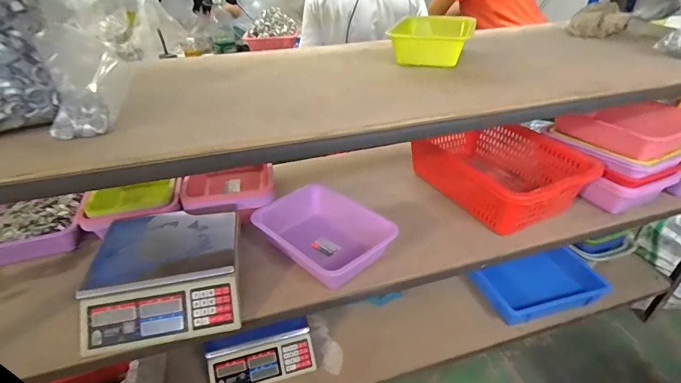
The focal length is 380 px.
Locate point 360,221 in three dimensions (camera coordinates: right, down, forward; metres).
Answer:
(0.055, 0.083, 1.038)

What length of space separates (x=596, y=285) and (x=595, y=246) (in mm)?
146

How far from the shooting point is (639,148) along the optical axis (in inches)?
35.97

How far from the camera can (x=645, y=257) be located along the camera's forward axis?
4.730 feet

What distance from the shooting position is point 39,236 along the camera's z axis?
82.9 cm

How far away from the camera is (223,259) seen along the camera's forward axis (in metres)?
0.753

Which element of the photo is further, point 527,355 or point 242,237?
point 527,355

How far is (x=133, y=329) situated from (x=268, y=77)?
2.002ft

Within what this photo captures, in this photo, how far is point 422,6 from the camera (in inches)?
54.82

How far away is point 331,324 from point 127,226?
671 mm

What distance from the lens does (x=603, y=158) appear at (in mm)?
939

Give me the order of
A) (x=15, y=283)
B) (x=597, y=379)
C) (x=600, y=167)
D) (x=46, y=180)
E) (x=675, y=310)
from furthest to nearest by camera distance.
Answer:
(x=675, y=310) > (x=597, y=379) > (x=600, y=167) > (x=15, y=283) > (x=46, y=180)

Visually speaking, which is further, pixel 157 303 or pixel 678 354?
pixel 678 354

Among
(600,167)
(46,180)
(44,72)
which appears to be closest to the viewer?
(46,180)

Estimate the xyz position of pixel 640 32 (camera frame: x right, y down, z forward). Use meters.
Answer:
(0.891, -0.471, 1.114)

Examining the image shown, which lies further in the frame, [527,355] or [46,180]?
[527,355]

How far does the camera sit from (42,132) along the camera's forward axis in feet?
1.878

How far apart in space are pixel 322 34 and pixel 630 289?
1.404 meters

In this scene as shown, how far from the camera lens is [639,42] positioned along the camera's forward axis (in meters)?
1.041

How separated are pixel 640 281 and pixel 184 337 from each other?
145.2 cm

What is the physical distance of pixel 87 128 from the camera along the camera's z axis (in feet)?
1.854

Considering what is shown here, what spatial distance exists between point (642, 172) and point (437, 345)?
0.747 m

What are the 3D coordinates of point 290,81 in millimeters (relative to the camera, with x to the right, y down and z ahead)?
(-121, -267, 915)
